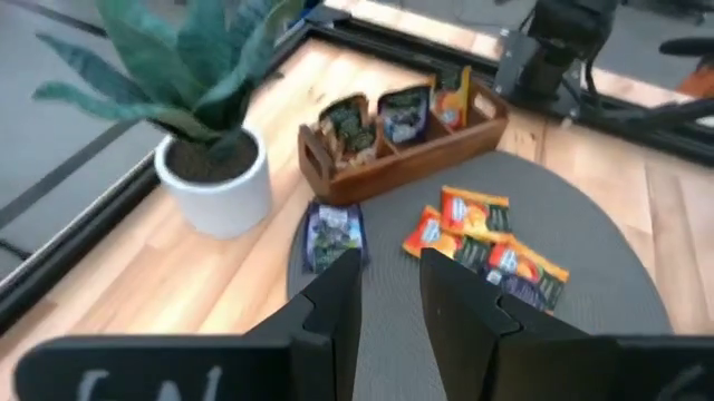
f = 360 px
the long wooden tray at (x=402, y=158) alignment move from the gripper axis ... Right: 3.3 cm, then down: 2.9 cm
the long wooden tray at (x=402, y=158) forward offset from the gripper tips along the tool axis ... 27.3 cm
